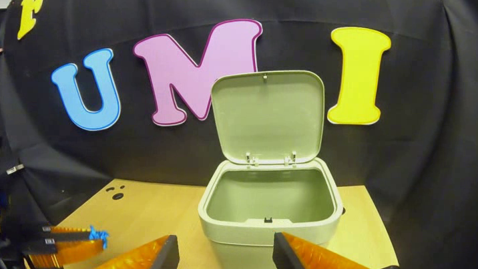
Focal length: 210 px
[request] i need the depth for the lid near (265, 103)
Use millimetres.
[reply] About 338 mm from the camera.
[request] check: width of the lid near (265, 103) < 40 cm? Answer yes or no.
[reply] yes
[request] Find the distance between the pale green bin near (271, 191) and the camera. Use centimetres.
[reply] Around 43.2 cm.
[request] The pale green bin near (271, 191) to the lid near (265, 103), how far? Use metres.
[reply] About 0.213 m apart.
